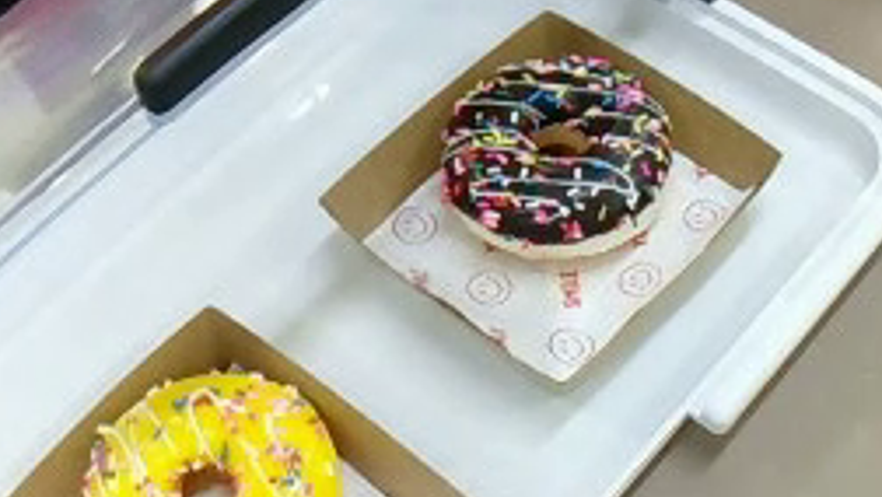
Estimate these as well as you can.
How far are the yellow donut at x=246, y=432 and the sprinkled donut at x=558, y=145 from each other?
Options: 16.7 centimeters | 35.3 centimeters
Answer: 16.7 centimeters
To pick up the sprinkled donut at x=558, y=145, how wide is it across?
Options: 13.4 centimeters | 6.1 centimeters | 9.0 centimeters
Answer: 9.0 centimeters
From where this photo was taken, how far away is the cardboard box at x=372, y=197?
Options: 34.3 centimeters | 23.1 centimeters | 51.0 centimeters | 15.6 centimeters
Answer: 51.0 centimeters
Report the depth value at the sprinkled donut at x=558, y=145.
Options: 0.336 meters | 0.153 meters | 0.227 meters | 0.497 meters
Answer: 0.497 meters
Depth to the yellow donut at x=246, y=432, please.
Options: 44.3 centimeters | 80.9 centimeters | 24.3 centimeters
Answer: 44.3 centimeters
